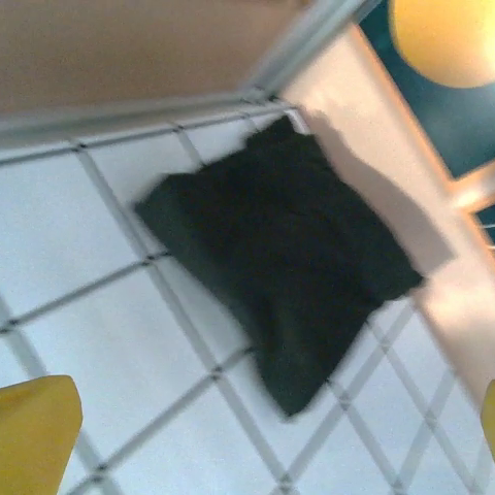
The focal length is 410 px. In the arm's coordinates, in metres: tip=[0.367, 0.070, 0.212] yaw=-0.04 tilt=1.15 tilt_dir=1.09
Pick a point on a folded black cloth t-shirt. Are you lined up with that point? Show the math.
Folded black cloth t-shirt: pixel (283, 258)
Going straight down, the gripper lands at: (35, 442)
Gap right in the picture ≈ 0.133 m
Gap up in the picture ≈ 0.139 m
Picture right, in the arm's axes = (cos(yaw), sin(yaw)) = (cos(-0.04), sin(-0.04)) = (0.999, -0.040)
Picture up, in the arm's axes = (-sin(yaw), cos(yaw)) = (0.040, 0.999)
Move = gap right × picture right + gap up × picture up = 0.133 × (0.999, -0.040) + 0.139 × (0.040, 0.999) = (0.138, 0.134) m
Target = tip + move = (0.367, 0.070) + (0.138, 0.134) = (0.505, 0.204) m
Length of the move = √(0.138² + 0.134²) = 0.192 m
Lined up (within 0.02 m)? 0.192 ≥ 0.02, so no
